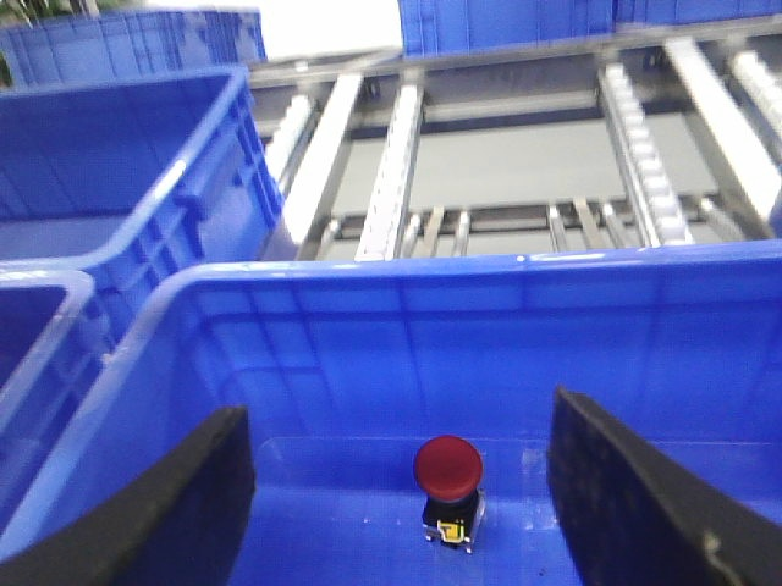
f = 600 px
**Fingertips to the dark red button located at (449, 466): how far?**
Approximately 239 millimetres.

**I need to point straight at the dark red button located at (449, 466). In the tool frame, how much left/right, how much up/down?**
Right by 31 millimetres, down by 148 millimetres.

